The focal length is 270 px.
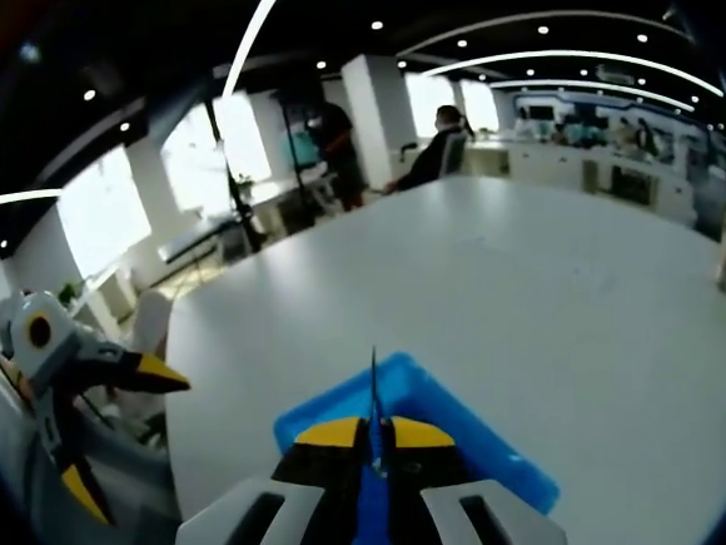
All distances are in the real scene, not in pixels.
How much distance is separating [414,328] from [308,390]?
0.146 m

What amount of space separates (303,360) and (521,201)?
0.715 m

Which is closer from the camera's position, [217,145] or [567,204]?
[567,204]

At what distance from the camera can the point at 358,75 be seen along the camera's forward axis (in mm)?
3355

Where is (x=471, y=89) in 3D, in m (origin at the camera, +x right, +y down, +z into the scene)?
(2.277, -4.020, 4.422)

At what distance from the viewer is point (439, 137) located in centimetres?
152.5

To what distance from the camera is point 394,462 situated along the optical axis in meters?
0.063

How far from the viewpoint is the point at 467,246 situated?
475mm

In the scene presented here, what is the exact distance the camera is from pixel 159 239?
3136 mm

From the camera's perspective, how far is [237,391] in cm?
27.9

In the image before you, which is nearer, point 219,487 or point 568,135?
point 219,487

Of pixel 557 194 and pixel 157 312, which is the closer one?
pixel 557 194

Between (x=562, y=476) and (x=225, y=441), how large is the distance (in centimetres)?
31.9

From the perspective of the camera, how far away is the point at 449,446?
7.0 cm

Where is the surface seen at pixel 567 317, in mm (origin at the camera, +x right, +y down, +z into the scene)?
(254, 53, 256)

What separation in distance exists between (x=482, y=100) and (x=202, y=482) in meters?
6.682

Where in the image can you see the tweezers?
[374, 397]

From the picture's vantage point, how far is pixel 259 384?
28.5cm
